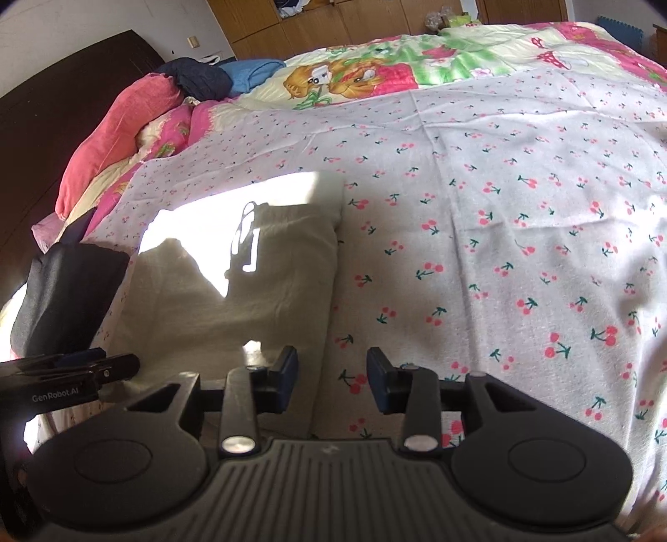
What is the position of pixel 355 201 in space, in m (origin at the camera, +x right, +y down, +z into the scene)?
(0.023, -0.068, 0.266)

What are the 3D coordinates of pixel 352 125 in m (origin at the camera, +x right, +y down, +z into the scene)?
(0.029, -0.194, 0.356)

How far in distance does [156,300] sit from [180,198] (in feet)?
0.80

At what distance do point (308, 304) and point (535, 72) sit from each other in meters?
0.56

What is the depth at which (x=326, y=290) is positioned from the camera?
0.20m

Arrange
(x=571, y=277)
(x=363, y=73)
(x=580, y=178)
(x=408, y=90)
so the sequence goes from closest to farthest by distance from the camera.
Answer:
1. (x=571, y=277)
2. (x=580, y=178)
3. (x=408, y=90)
4. (x=363, y=73)

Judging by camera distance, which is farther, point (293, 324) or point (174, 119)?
point (174, 119)

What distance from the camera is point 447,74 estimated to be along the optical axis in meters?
0.44

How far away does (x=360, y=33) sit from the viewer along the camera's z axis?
1631 mm

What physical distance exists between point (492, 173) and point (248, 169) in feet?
0.97

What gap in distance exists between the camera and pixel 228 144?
0.51 metres

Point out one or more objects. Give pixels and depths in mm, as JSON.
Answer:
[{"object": "sheet", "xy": [521, 249], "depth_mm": 183}, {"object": "black garment", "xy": [63, 300], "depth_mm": 318}, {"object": "pants", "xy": [258, 292], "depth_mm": 213}]

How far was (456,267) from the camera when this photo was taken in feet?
0.64

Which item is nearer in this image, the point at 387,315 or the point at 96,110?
the point at 387,315

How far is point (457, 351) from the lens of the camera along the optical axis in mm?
158

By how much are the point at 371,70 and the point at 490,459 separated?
693 millimetres

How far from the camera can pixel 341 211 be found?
0.26m

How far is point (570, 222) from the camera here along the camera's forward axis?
18.5 centimetres
